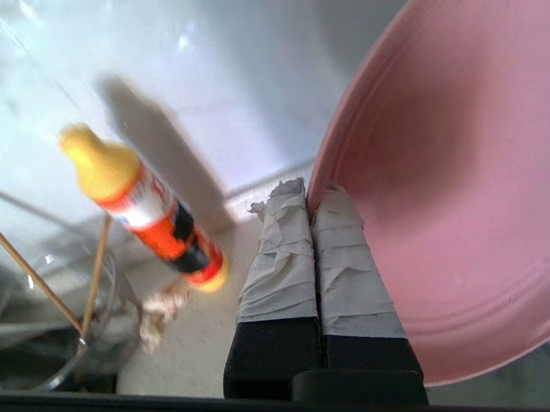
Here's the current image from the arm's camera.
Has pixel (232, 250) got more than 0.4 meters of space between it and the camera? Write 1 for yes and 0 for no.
1
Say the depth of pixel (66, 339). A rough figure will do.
About 44 centimeters
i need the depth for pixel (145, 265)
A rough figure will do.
About 51 centimeters
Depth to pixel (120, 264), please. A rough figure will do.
About 51 centimeters
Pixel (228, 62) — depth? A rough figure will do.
About 38 centimeters
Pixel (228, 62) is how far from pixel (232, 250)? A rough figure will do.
About 24 centimeters
